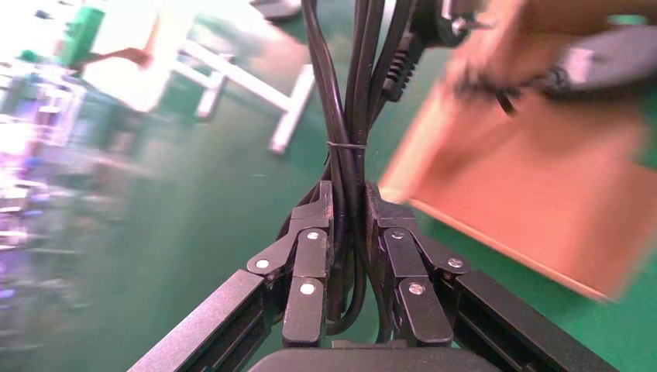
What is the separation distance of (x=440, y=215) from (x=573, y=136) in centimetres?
15.3

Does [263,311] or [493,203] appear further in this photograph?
[493,203]

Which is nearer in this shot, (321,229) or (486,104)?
(321,229)

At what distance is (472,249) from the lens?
0.370 metres

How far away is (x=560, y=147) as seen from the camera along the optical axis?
0.341 metres

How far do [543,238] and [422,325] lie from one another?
1.027ft

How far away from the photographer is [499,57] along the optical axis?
0.384m

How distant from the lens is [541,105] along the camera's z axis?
14.14 inches

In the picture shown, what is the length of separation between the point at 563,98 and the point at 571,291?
195mm

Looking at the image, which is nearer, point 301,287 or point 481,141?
point 301,287

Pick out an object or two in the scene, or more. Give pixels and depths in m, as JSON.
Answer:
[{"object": "box", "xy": [543, 178], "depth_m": 0.343}]

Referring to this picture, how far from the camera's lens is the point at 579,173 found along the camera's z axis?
0.325 meters

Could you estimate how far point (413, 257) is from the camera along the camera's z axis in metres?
0.107

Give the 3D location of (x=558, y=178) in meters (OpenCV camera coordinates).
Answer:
(0.230, -0.012, 0.335)

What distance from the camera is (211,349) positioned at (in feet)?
0.272

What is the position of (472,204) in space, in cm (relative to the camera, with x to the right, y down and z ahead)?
(16.2, 1.6, 38.1)

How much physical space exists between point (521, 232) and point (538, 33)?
22.8 centimetres

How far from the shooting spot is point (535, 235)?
33.5cm
